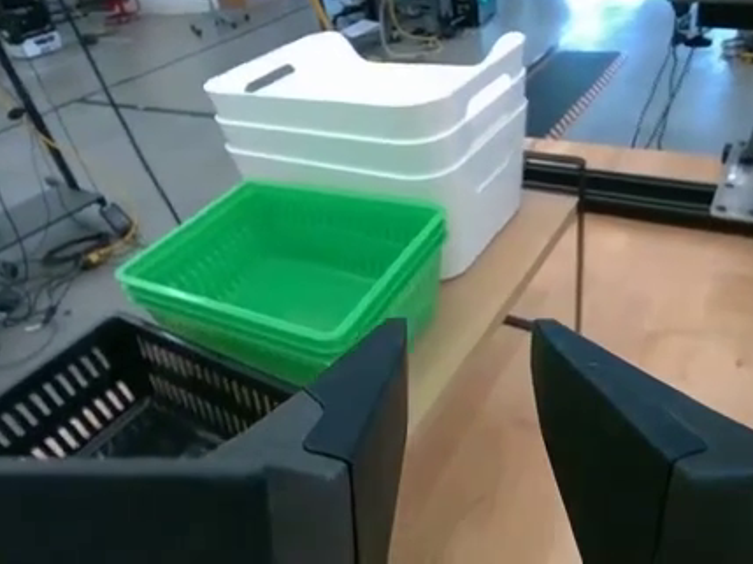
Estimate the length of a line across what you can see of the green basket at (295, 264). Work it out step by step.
Actual size ≈ 16.9 cm
Edges: (132, 261), (434, 303)
Size in pixels = √((434 - 132)² + (303 - 261)²) = 305 px
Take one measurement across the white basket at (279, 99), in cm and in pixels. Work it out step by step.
Actual size ≈ 20.5 cm
Edges: (204, 86), (508, 89)
Size in pixels = √((508 - 204)² + (89 - 86)²) = 304 px
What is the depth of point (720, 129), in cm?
246.3
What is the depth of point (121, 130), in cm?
378.9
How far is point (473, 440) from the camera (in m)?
0.449
